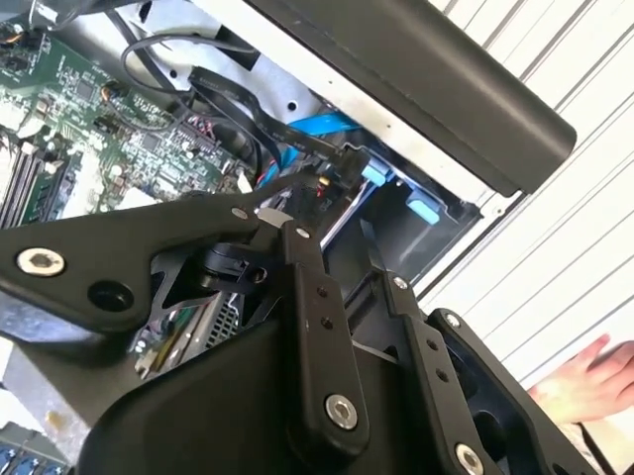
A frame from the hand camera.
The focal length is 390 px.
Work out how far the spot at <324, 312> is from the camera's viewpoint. Around 3.4 in.
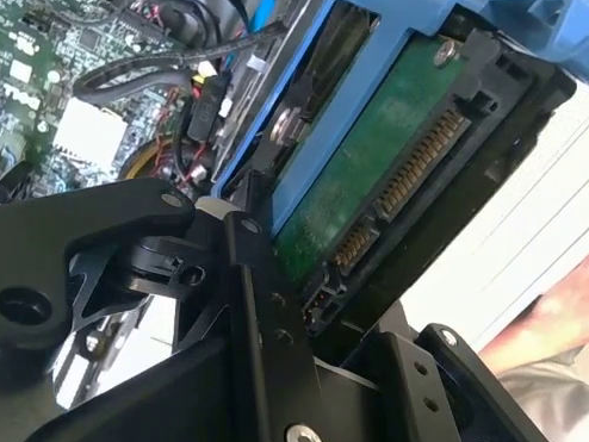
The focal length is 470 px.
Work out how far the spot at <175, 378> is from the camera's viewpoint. Around 2.9 in.
